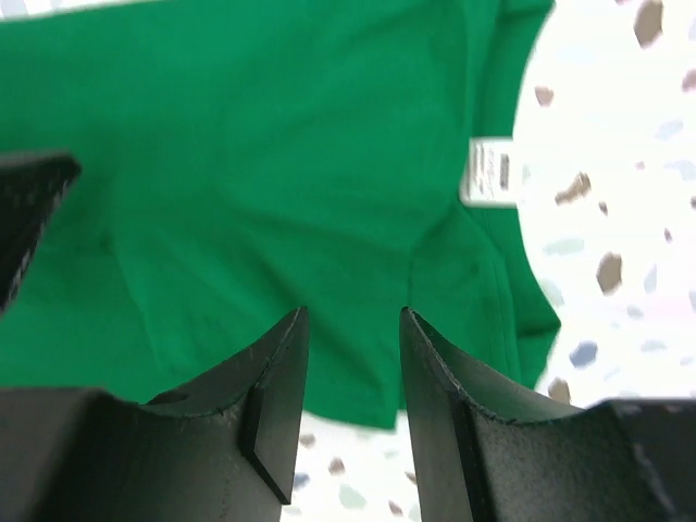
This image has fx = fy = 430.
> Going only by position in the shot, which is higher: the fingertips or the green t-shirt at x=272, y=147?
In the shot, the green t-shirt at x=272, y=147 appears higher than the fingertips.
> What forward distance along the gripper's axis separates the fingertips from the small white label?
About 9.0cm, forward only.
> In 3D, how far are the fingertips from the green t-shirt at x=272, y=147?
Looks like 11.5cm.
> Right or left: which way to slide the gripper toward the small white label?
Confirmed: right.
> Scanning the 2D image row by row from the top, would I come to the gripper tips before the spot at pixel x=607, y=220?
No.
